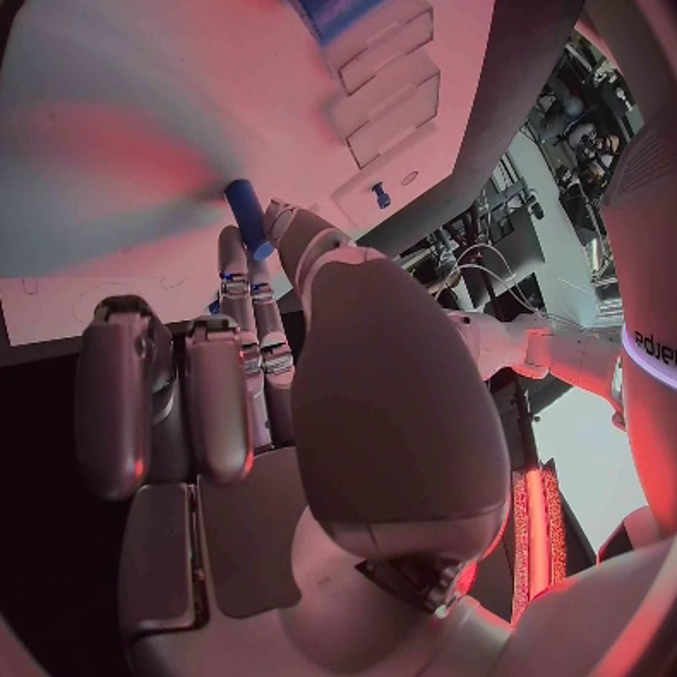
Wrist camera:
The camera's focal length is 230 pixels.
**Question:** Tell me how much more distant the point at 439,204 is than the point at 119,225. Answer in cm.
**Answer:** Something like 34 cm.

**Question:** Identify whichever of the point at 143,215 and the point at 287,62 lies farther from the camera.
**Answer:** That's the point at 143,215.

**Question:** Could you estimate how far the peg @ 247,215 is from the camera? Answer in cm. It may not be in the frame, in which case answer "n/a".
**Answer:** 12 cm or so.

